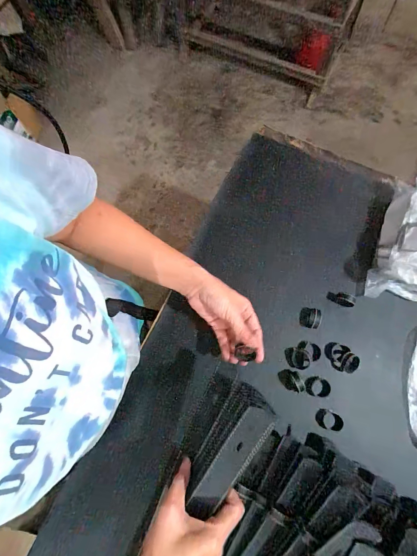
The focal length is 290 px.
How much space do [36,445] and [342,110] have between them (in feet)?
6.258

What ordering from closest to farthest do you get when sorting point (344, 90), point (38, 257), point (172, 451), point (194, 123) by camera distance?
1. point (38, 257)
2. point (172, 451)
3. point (194, 123)
4. point (344, 90)

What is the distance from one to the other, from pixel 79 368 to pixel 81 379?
0.017 meters

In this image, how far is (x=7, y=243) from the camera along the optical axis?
0.214m

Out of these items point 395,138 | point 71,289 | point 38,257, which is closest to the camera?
point 38,257

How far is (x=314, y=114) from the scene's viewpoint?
1.611 meters

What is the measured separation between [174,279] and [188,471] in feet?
0.796

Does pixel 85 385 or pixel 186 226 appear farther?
pixel 186 226

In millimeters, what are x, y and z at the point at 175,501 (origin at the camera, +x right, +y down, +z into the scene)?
(-38, 252, 332)

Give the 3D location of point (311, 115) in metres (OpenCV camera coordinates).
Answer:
(0.569, -0.901, 1.627)

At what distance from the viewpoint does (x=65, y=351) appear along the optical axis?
0.850ft

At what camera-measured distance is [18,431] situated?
24.3cm

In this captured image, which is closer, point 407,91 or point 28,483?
point 28,483

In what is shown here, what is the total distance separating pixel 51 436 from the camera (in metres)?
0.276

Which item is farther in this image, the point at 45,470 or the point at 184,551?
the point at 184,551

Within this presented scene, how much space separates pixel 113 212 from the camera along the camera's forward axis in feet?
1.315

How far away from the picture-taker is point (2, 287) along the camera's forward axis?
21.4 cm

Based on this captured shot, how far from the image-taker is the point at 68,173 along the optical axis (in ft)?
0.934

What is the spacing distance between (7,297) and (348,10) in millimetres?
1645

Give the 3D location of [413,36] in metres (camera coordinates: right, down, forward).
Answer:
(1.063, -1.248, 1.521)

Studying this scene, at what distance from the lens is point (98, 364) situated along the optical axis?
0.311 meters

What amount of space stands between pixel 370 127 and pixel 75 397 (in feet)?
6.989

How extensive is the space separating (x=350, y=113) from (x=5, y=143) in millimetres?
1871
